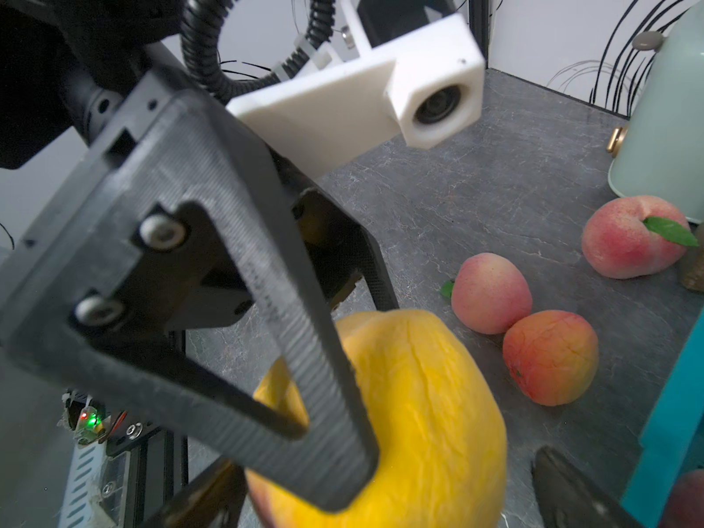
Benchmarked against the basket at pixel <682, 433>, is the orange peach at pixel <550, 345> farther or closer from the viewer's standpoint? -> farther
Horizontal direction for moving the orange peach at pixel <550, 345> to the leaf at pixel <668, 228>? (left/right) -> right
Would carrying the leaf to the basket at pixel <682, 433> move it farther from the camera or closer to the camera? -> closer
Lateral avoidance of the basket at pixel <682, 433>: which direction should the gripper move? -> left
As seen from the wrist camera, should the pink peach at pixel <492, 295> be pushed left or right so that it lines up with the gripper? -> left
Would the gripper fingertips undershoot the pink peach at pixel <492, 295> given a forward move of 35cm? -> no
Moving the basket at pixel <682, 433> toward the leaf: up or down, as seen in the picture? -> up
